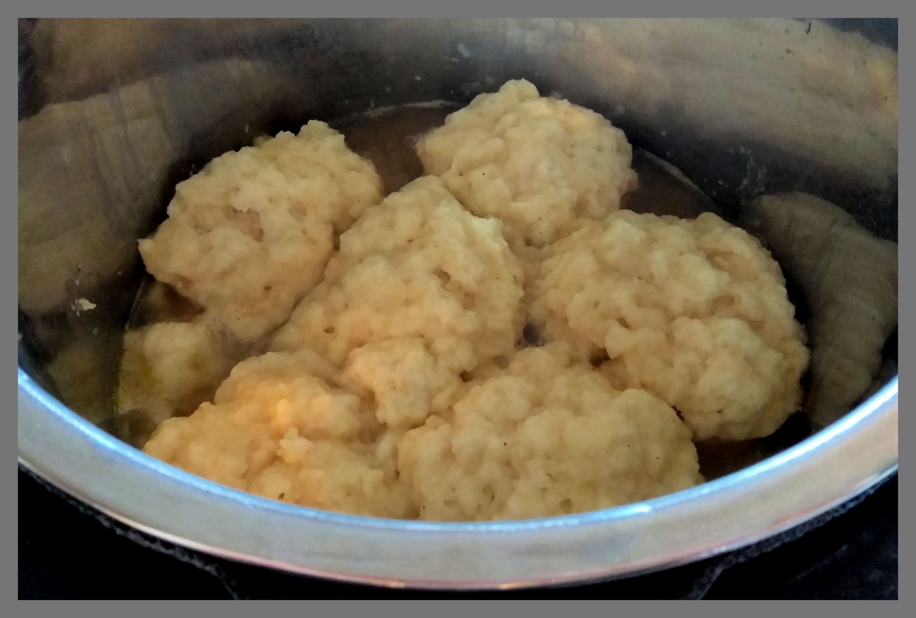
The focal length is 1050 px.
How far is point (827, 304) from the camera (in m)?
0.300
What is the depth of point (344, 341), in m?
0.286
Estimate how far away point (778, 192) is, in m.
0.321
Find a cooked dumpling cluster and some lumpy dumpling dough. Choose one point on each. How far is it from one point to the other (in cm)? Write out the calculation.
Cooked dumpling cluster: pixel (455, 319), depth ≈ 27.9 cm
Lumpy dumpling dough: pixel (543, 445), depth ≈ 25.5 cm
Offset across the image ≈ 3.7 cm
Depth offset = 27.9 − 25.5 = 2.4 cm
Total distance = √(offset across the image² + depth offset²) = √(3.7² + 2.4²) = 4.4 cm
